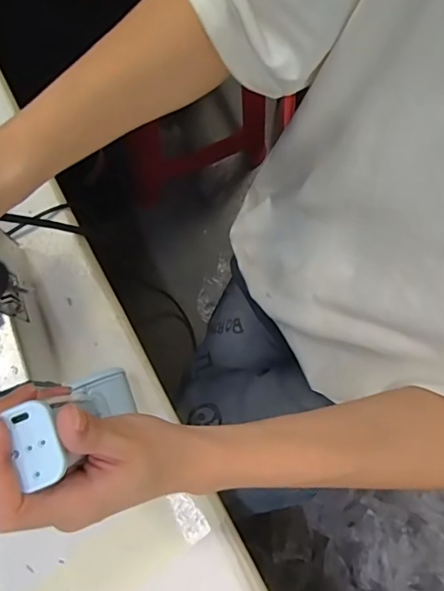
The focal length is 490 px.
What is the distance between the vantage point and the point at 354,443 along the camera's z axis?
13.25 inches

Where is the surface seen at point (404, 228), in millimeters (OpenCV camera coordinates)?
(132, -49, 366)

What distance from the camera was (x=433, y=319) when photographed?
370 millimetres

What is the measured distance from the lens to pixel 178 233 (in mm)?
1172

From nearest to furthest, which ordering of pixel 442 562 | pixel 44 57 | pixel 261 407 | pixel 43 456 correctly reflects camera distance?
pixel 43 456 < pixel 261 407 < pixel 44 57 < pixel 442 562

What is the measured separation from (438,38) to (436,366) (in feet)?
0.787

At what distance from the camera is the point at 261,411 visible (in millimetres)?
494

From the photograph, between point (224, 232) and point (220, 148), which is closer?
point (220, 148)

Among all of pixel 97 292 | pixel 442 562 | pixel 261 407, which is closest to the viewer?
pixel 97 292

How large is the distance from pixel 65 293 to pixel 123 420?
6.27 inches

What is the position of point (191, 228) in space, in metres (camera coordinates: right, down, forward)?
(-0.075, -0.162, 1.188)

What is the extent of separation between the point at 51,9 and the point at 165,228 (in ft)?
2.077

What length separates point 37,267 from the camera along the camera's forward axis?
1.317 ft

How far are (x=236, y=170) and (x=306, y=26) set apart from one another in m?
0.928

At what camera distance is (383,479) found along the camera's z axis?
343 mm

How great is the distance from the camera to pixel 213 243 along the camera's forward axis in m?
1.205

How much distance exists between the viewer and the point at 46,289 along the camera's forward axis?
1.311 ft

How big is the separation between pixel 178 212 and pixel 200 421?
754 millimetres

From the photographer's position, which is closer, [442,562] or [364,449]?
[364,449]

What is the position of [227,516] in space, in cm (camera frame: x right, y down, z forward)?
(0.3, 16.7, 38.3)

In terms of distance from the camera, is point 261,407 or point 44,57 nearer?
point 261,407

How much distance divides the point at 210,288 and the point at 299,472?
84.8 centimetres

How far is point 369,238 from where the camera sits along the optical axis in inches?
15.92
